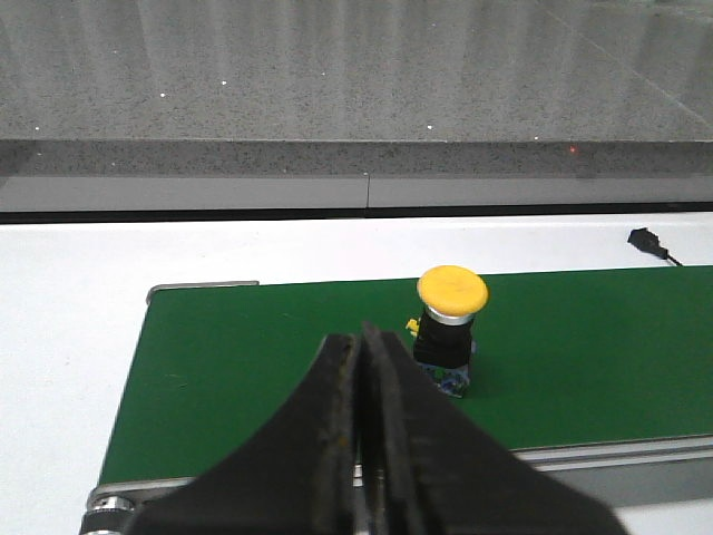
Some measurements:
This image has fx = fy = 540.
Edge to edge, the yellow button at (449, 289) spans 3.7 centimetres.
